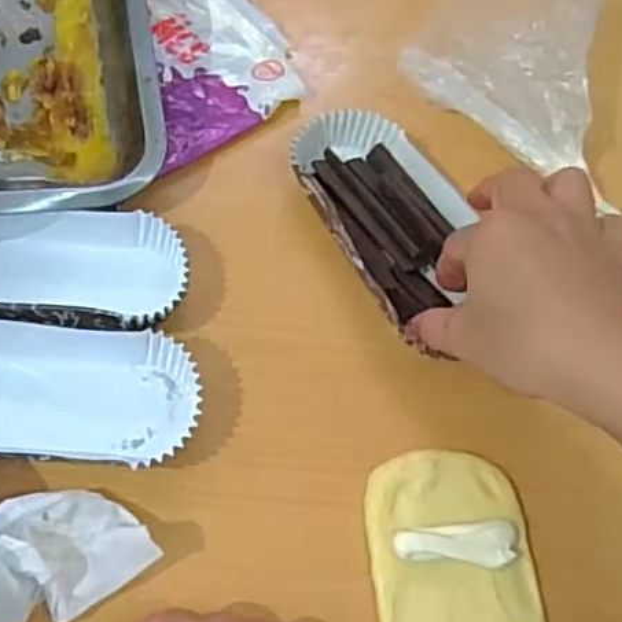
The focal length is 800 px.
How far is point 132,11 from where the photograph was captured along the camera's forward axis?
1.379ft

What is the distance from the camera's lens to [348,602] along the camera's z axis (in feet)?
1.184

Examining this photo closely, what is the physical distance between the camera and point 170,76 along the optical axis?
46.5cm

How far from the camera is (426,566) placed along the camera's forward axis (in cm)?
36.5

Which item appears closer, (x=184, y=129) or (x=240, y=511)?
(x=240, y=511)

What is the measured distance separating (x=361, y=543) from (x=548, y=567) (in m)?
0.105

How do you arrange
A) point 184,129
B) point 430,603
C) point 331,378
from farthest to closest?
point 184,129, point 331,378, point 430,603

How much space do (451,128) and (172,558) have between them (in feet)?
0.943

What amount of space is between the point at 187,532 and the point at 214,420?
5.1cm

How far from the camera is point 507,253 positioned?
1.114 feet

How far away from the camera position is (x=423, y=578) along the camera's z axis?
0.362 meters

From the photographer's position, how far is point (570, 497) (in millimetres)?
420

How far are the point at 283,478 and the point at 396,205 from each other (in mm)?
157

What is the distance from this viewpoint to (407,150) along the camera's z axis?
44.4 centimetres

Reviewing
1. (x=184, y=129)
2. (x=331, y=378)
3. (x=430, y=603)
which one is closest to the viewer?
(x=430, y=603)

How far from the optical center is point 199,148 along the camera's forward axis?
1.455 feet

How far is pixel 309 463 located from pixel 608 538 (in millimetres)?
147

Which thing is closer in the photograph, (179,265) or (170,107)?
(179,265)

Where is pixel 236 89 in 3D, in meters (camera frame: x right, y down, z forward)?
(-0.044, -0.132, 0.464)

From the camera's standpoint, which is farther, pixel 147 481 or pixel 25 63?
pixel 25 63

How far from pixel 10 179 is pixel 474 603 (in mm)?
302

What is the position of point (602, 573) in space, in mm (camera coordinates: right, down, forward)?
(134, 121, 411)

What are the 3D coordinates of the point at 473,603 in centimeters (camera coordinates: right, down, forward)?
(6.6, 12.1, 36.1)
